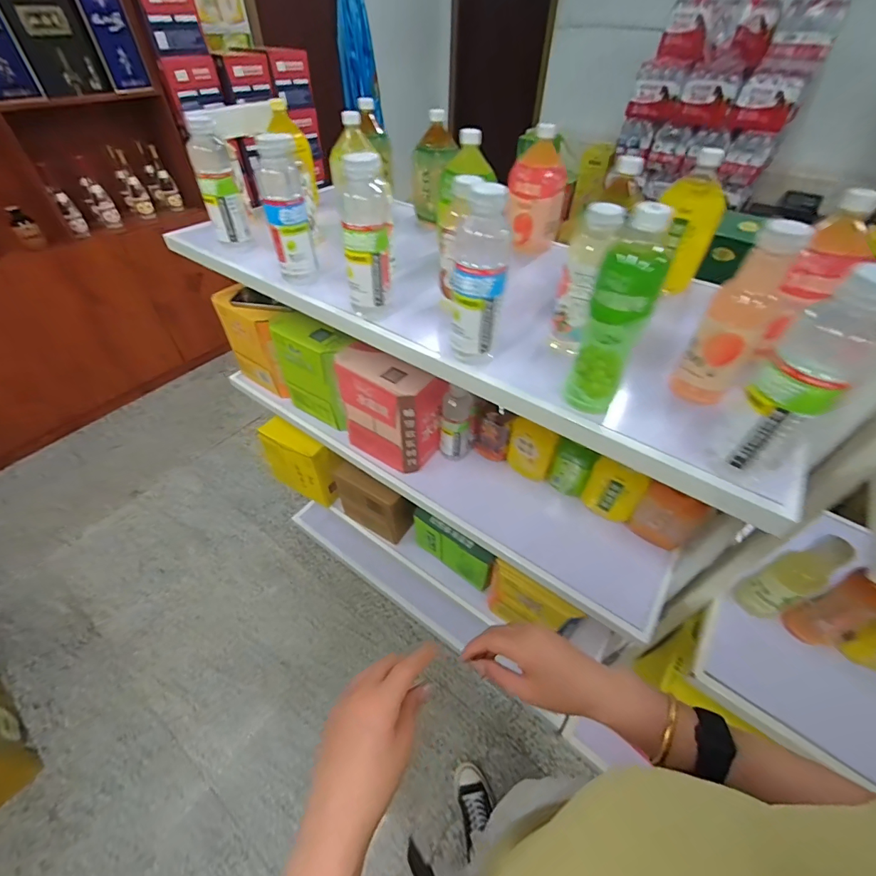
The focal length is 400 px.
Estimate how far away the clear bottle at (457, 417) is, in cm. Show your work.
Endpoints: (458, 387), (455, 460)
Physical size ≈ 15.8 cm
Size in pixels = √((458 − 455)² + (460 − 387)²) = 73 px
Depth = focal length × physical size ÷ size in pixels = 400 × 15.8 ÷ 73 = 86.6 cm
